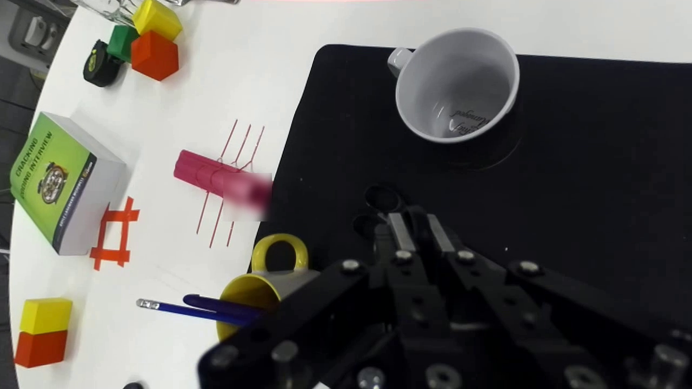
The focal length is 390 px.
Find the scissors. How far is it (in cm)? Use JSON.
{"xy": [385, 201], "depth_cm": 40.5}
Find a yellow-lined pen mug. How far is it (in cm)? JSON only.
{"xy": [258, 296], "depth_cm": 39.0}
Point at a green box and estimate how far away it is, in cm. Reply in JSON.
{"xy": [123, 35], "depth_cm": 65.2}
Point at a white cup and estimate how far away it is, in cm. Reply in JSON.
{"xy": [457, 82], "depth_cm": 35.3}
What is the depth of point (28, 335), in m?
0.612
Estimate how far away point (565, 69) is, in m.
0.347
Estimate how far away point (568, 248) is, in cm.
32.4
